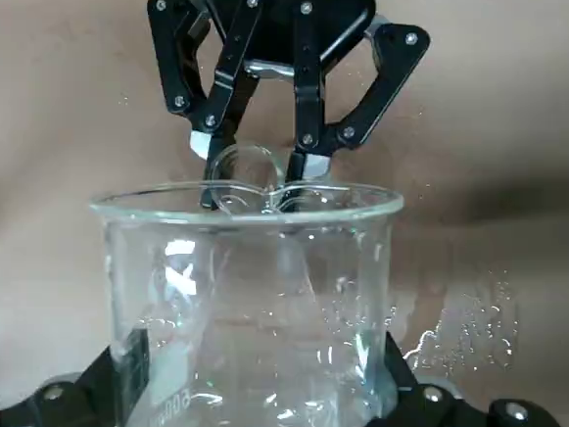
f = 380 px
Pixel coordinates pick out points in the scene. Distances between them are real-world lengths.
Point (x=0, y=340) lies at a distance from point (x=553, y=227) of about 51.6 cm.
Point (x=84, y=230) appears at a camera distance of 35.6 cm.
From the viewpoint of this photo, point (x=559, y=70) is 31.6 cm away.
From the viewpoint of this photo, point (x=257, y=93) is 34.1 cm away.
